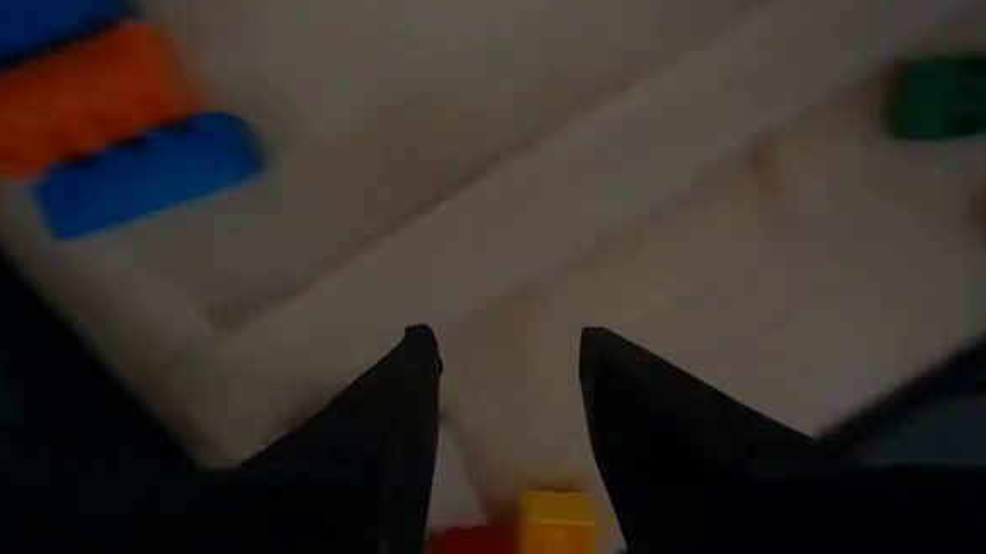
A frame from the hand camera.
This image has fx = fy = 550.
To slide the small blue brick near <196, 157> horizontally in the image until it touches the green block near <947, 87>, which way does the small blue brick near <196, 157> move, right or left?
right
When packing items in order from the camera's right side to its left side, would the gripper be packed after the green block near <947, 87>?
yes
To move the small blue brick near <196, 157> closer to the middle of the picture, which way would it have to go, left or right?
right
